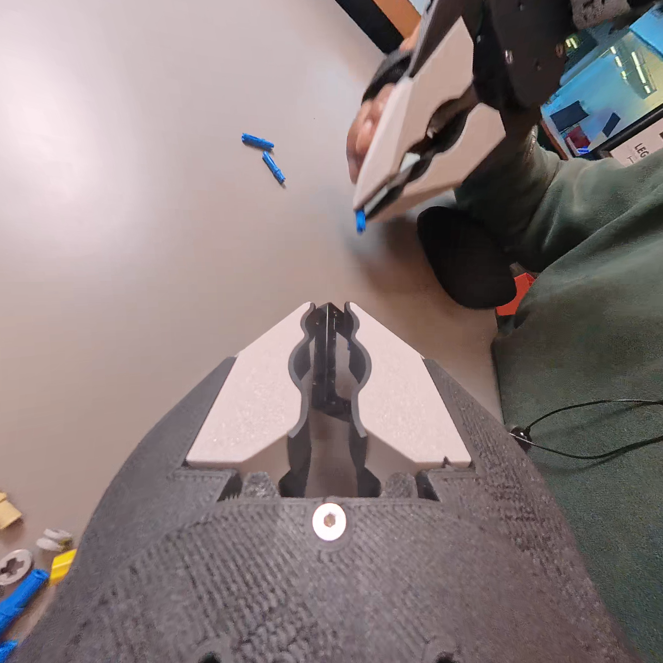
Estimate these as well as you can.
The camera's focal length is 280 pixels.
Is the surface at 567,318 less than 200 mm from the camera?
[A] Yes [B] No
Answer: [B] No
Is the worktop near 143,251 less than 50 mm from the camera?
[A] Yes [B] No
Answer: [B] No
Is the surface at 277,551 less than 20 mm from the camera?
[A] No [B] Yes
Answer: [A] No
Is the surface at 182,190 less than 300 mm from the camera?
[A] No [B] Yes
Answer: [B] Yes
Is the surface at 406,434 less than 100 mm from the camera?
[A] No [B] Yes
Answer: [B] Yes
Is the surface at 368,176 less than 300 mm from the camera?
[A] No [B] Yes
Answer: [B] Yes
